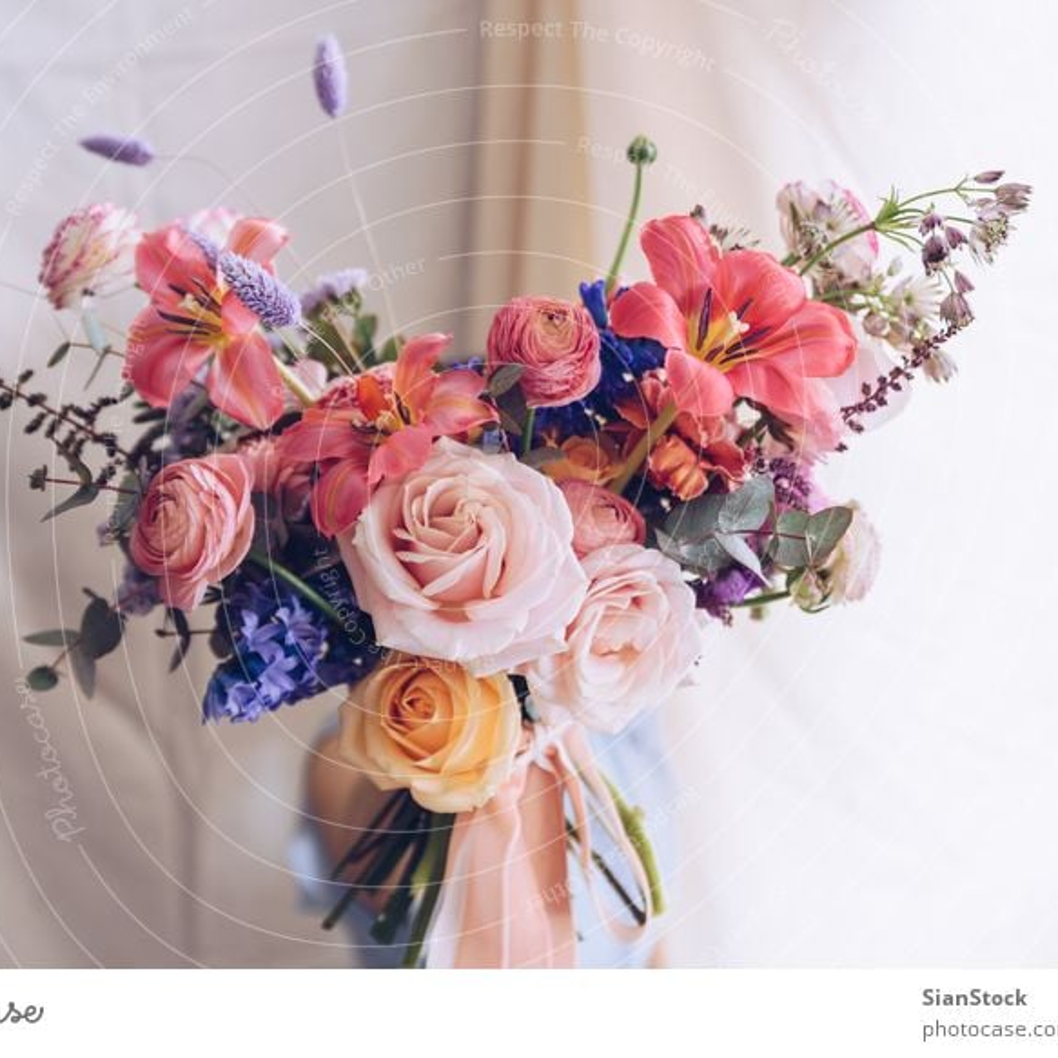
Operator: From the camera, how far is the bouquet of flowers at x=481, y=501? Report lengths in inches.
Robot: 26.0 inches
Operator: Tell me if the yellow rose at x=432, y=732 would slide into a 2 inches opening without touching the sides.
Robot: nope
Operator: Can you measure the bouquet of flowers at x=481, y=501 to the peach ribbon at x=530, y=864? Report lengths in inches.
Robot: 7.6 inches
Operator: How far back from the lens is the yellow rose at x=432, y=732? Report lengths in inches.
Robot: 27.6 inches
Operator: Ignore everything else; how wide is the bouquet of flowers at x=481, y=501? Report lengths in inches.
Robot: 14.2 inches
